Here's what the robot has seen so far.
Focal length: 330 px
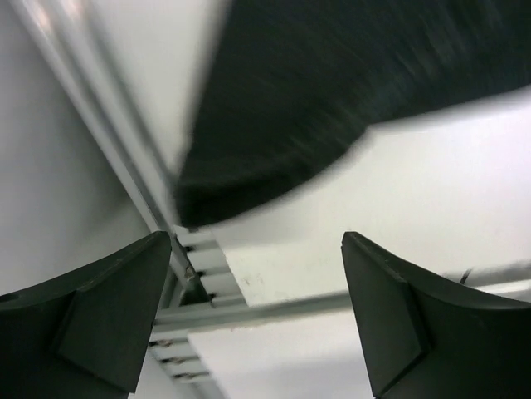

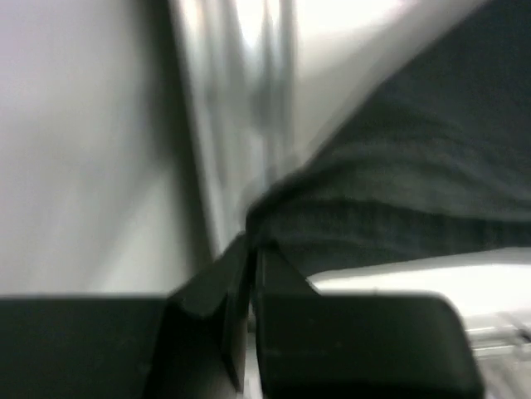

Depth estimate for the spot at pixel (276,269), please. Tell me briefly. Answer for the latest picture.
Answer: It's roughly 3.9 inches from the lens.
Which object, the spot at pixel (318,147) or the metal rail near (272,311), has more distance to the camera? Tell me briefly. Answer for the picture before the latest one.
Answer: The metal rail near (272,311) is further away.
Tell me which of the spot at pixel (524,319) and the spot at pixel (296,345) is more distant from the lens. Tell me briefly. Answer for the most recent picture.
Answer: The spot at pixel (524,319) sits farther back.
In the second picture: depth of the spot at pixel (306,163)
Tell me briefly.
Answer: Approximately 9.2 inches.
